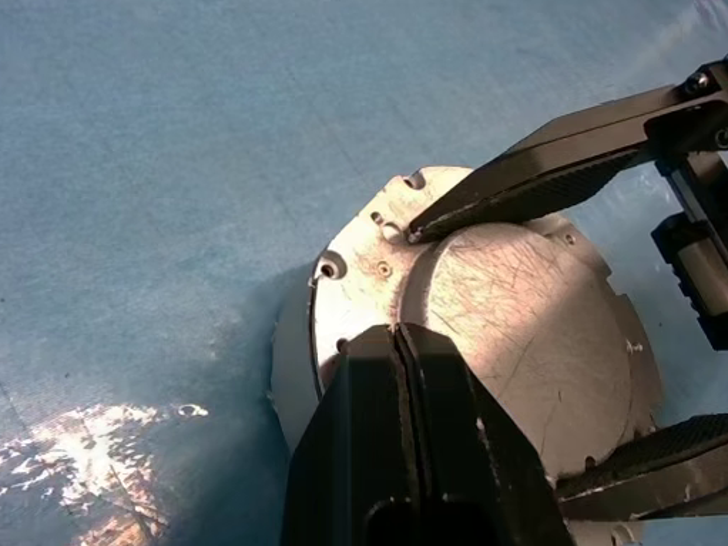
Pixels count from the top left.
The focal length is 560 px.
Give me the range from the camera to the spot at pixel (204,91). (Unit: inches) A rough figure will do. Leave out the unit.
Answer: 7
Give the depth of the motor housing at (364,273) relative to the camera. (Unit: inches) A rough figure will do. Leave out the unit.
Answer: 4
Which has the larger depth value, the spot at pixel (231,311) or the spot at pixel (413,94)?
Answer: spot at pixel (413,94)
